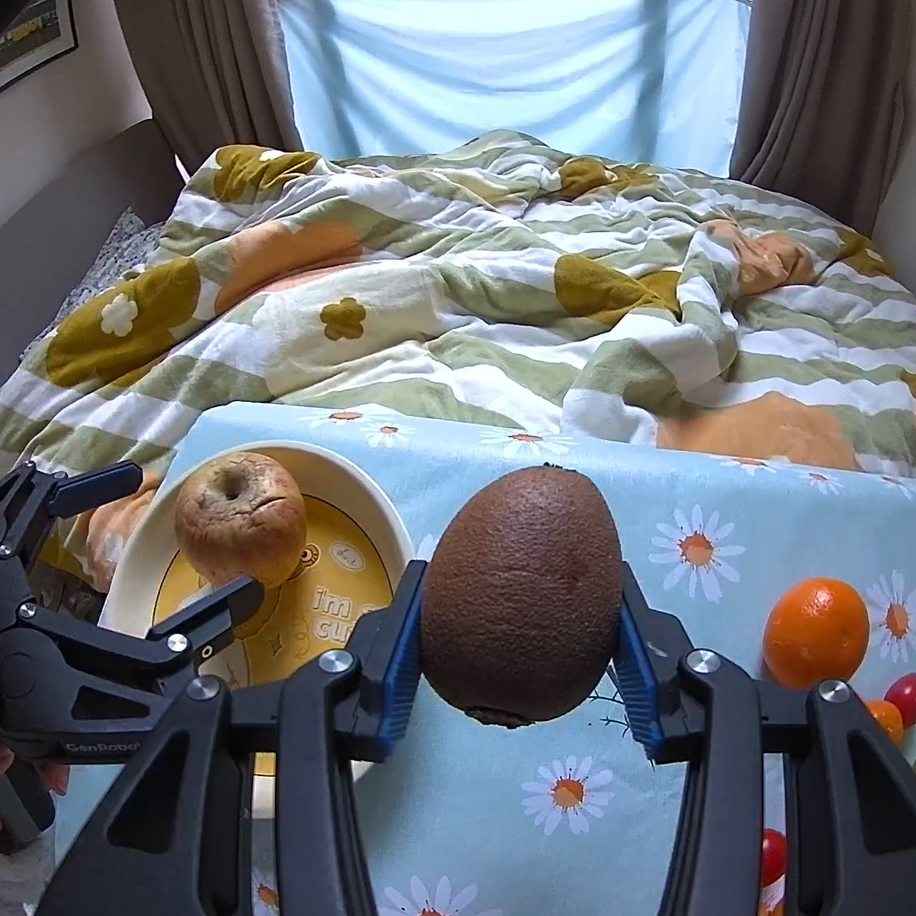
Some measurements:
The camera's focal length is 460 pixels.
The plate and the small orange fruit near column 817, row 628: which is further from the camera?
=> plate
Does the width of the kiwi exceed 2 cm? True or false?
=> True
Range to the kiwi? (Unit: cm)
=> 9.2
